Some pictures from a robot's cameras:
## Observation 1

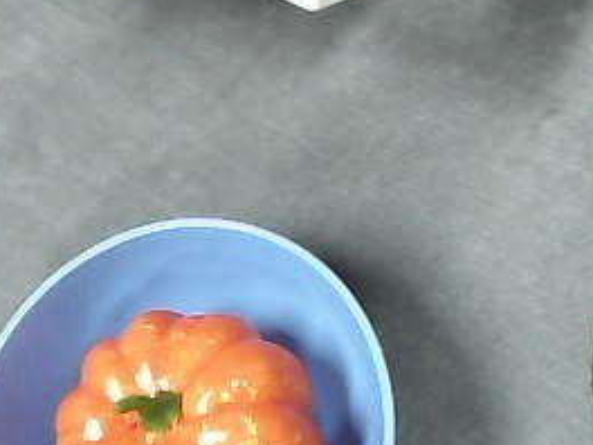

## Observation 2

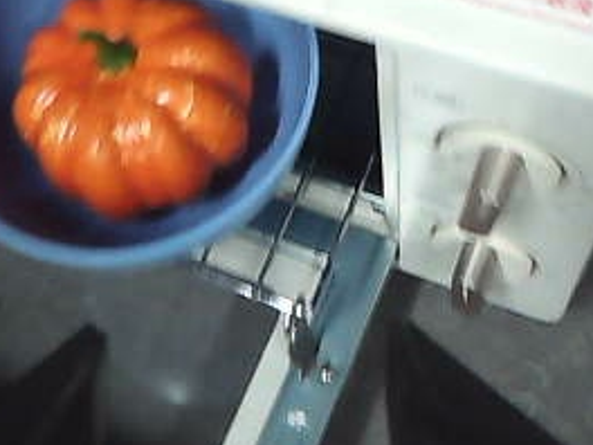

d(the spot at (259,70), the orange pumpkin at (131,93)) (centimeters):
5.3
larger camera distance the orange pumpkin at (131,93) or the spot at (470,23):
orange pumpkin at (131,93)
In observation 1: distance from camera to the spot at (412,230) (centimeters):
37.3
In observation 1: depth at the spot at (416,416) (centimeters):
34.5
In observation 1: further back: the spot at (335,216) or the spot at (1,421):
spot at (335,216)
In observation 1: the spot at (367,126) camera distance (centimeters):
39.4
